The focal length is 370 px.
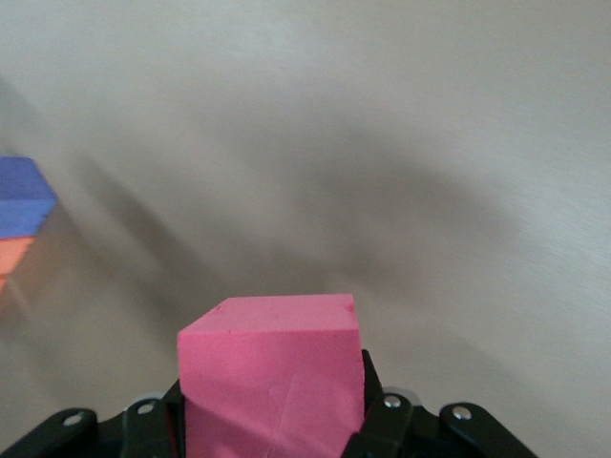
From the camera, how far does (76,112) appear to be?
34.8cm

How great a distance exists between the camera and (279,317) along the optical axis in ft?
0.438

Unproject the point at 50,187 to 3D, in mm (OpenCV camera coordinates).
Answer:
(-263, -44, 373)

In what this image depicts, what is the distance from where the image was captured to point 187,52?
0.964 ft

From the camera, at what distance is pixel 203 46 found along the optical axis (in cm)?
28.7

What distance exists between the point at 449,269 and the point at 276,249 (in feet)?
0.399

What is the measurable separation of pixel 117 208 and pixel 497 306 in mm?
319

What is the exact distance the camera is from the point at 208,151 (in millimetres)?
294

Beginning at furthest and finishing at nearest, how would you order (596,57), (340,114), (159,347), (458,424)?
(159,347)
(340,114)
(596,57)
(458,424)

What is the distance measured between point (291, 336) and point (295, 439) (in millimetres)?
33

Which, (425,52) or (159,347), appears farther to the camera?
(159,347)

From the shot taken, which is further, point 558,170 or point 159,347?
point 159,347

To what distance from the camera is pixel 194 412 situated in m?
0.121

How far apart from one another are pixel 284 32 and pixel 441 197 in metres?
0.159

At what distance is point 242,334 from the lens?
0.116 metres

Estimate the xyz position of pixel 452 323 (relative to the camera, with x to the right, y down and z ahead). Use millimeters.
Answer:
(92, 59, 233)

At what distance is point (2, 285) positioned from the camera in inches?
16.56

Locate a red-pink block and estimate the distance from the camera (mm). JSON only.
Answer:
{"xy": [272, 383], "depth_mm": 116}
